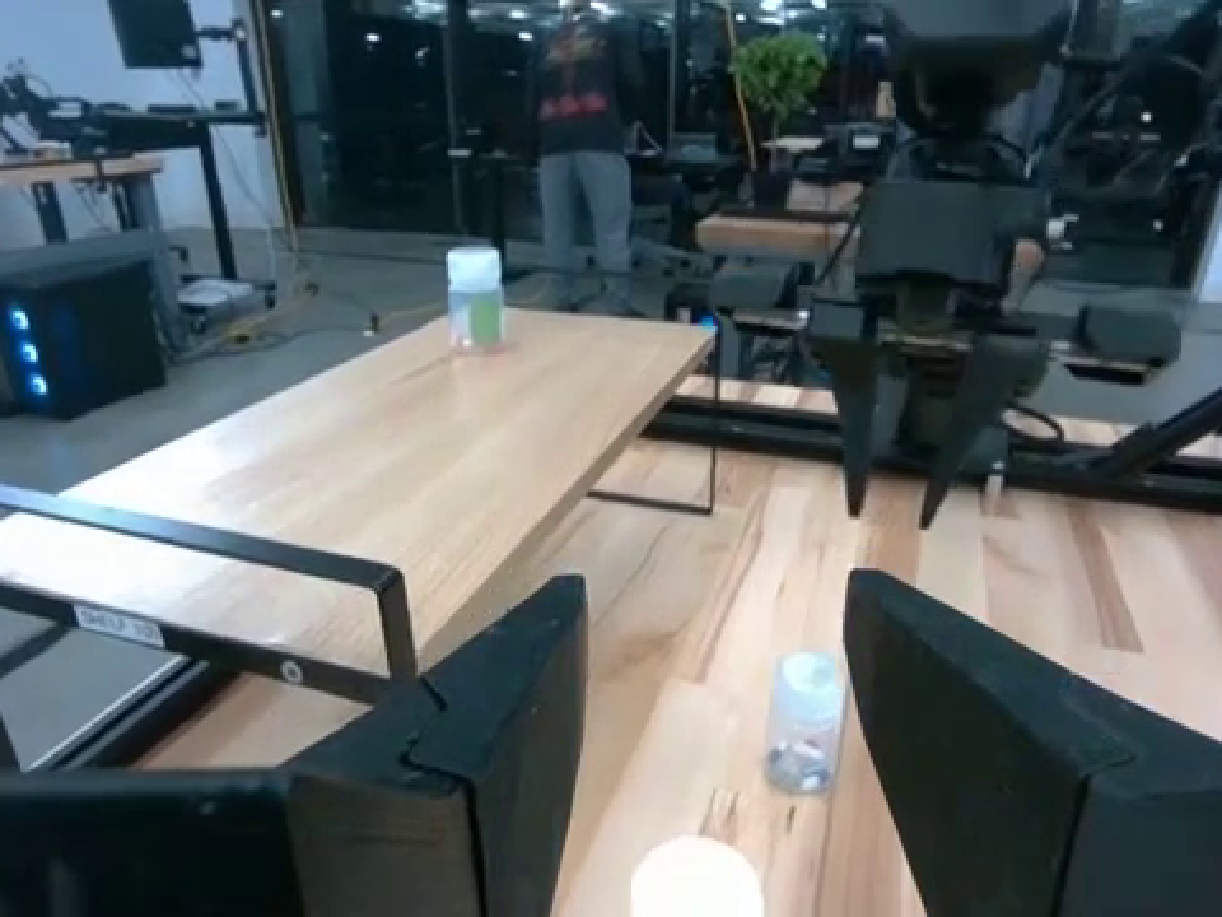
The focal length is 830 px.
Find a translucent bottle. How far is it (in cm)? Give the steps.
Pixel: (810, 683)
Opposite edges: (770, 717), (840, 726)
Size in the image = sqrt((840 - 770)^2 + (726 - 717)^2) = 71 px
Real size ≈ 3.2 cm
Depth = focal length * real size / size in the image = 830 * 3.2 / 71 = 37.4 cm
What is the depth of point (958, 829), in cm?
7.6
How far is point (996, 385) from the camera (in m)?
0.322
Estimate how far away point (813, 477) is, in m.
0.701
